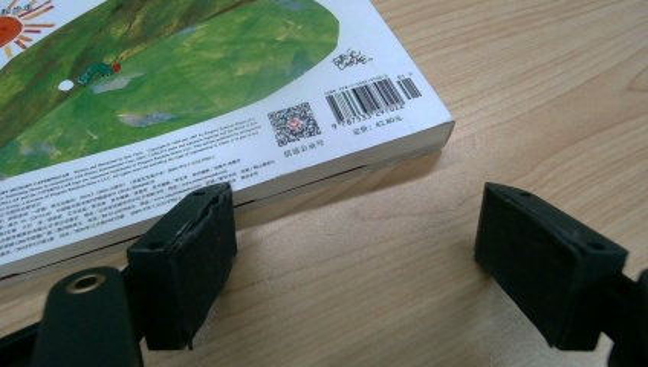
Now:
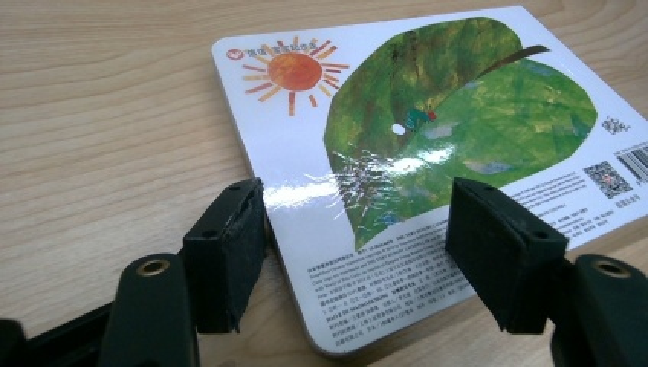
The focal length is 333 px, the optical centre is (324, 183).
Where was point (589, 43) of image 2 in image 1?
out of view
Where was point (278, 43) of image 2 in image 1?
out of view
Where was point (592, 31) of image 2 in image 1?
out of view
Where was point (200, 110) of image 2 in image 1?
hidden
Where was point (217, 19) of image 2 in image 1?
out of view
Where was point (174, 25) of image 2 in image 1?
out of view
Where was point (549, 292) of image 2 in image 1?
on the gripper
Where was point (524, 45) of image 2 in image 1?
out of view
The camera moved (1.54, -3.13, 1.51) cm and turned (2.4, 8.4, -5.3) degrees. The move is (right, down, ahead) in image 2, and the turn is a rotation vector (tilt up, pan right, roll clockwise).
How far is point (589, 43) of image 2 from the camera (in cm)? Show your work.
Same point in image 1: out of view, so can't triangulate
Depth by eye ≈ 21.8 cm
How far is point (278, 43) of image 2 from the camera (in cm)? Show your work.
Same point in image 1: out of view, so can't triangulate
Depth by eye ≈ 13.8 cm
